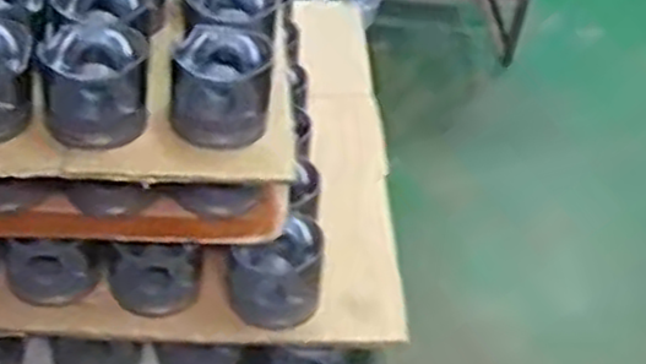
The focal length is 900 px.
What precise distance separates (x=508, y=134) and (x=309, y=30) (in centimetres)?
156.4

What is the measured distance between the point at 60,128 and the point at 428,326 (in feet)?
5.473

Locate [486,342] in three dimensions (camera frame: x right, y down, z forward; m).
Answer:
(0.408, 0.402, 2.267)

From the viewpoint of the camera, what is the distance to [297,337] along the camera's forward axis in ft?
2.751

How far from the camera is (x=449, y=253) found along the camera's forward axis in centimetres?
235.6

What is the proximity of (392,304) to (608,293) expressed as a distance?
155.5 cm

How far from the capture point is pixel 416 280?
234.7 cm

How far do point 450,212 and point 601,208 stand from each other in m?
0.390

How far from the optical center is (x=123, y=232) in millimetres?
806

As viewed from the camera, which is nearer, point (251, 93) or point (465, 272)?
point (251, 93)

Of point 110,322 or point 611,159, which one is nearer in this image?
point 110,322

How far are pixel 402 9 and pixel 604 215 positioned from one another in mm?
986

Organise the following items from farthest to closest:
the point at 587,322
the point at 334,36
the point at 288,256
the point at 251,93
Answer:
the point at 587,322 > the point at 334,36 > the point at 288,256 > the point at 251,93

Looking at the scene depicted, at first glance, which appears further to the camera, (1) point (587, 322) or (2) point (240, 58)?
(1) point (587, 322)

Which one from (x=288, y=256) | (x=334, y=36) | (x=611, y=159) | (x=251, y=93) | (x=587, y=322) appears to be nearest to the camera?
(x=251, y=93)

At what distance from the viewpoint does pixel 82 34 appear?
760 millimetres

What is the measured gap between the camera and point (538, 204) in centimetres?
239.1

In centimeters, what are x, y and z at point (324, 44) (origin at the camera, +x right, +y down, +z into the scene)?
(0.2, -18.5, 120.8)

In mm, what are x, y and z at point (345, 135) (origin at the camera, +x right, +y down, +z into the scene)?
(27, -57, 1090)

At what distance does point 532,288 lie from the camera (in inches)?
90.37

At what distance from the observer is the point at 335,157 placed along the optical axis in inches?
41.99

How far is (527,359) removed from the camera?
87.84 inches

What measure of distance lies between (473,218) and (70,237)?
169.2cm
